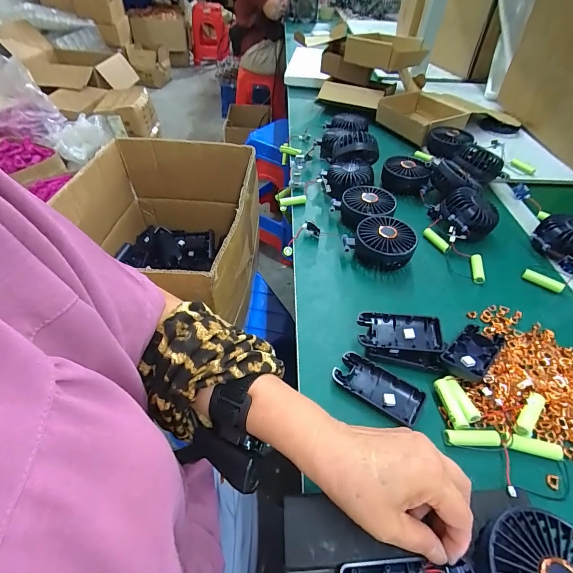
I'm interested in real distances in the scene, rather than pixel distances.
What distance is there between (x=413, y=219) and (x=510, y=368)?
291mm

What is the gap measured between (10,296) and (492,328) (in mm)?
473

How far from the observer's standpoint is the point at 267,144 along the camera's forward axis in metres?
1.263

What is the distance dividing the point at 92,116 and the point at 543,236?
6.275 ft

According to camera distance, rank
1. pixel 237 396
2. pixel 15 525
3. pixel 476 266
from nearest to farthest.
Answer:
pixel 15 525 → pixel 237 396 → pixel 476 266

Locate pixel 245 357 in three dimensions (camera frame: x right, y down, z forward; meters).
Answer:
(-0.035, 0.061, 0.285)

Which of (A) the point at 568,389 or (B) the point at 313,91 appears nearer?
(A) the point at 568,389

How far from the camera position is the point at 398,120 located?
759 mm

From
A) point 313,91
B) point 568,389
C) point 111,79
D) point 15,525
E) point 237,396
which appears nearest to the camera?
point 15,525

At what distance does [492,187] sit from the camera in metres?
0.654

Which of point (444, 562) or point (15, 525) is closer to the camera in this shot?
point (15, 525)

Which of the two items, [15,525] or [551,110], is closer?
[15,525]

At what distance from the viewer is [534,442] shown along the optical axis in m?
0.321

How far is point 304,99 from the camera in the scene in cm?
94.9

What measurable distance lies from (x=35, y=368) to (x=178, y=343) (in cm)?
12.2

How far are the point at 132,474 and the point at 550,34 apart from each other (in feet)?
3.321

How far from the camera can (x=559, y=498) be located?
298mm

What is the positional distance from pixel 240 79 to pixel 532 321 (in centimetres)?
231.3

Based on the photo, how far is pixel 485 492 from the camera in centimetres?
29.4

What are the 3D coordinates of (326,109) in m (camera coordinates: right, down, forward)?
(0.110, -0.483, 0.907)

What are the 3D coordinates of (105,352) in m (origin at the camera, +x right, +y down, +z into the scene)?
(-0.123, 0.045, 0.226)

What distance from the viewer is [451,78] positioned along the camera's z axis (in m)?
1.103

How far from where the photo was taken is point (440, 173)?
59.6 cm
